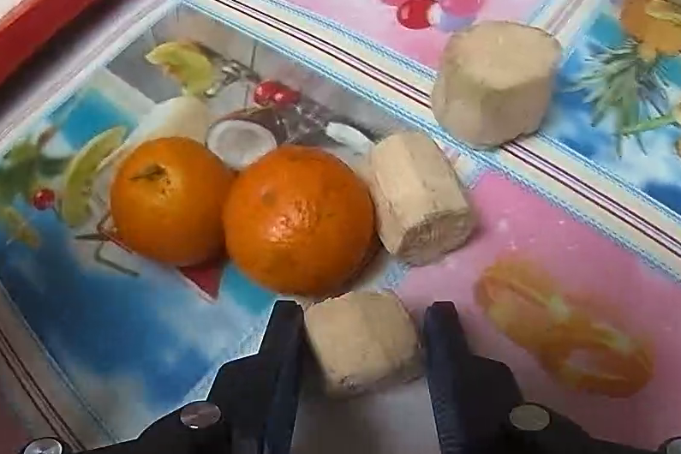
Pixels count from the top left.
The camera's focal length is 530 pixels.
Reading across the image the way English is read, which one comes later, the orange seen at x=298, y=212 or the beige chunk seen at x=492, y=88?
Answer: the beige chunk
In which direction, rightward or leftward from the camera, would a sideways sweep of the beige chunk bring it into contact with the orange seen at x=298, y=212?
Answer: leftward
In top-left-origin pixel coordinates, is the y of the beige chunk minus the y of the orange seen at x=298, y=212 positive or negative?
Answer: negative
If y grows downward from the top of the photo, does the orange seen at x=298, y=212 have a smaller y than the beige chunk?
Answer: no
